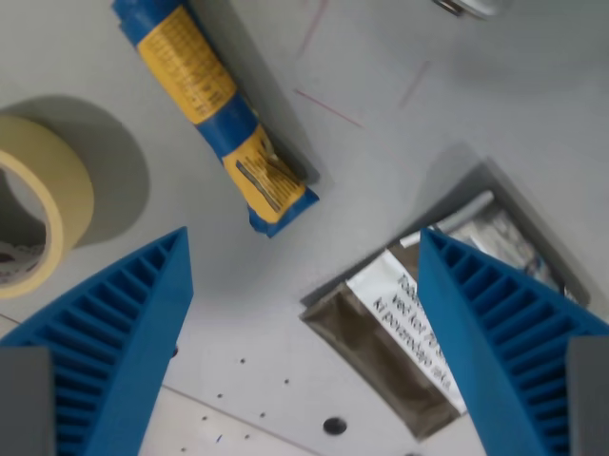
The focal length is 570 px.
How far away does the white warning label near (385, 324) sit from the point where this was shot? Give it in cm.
38.3 cm, roughly.

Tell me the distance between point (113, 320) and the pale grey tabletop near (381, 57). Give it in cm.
Estimated: 24.8 cm.

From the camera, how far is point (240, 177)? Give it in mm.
About 317 mm from the camera.

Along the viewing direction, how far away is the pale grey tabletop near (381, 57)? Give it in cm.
Approximately 31.9 cm.

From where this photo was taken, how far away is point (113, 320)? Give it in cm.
It's roughly 11.4 cm from the lens.

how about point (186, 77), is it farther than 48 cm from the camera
no

